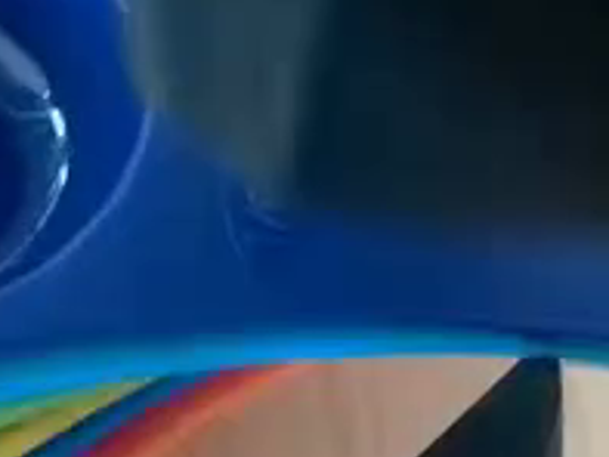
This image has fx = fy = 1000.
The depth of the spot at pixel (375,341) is 102 mm.
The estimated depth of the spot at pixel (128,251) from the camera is 99 mm.
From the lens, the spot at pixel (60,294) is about 97 mm away.
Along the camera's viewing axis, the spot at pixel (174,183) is 103 mm out.
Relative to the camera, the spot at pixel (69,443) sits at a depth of 104 mm.
